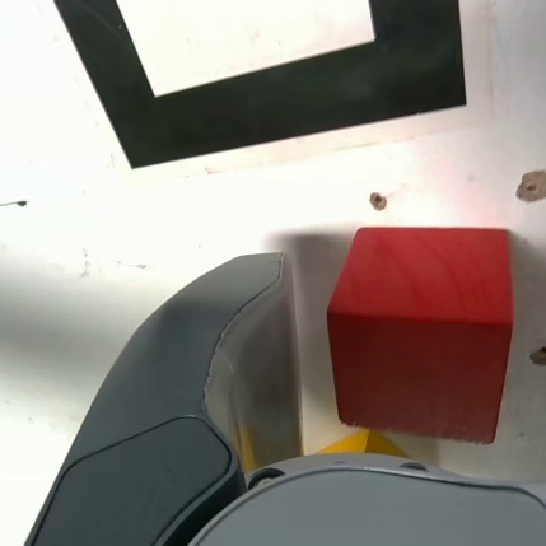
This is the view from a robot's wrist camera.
Input: Looking at the red cube, how wide is it?
Output: 3.8 cm
Input: how long is the red cube
Output: It's 5.4 cm long.
Input: the depth at the red cube?
Output: Roughly 10.6 cm from the viewpoint.
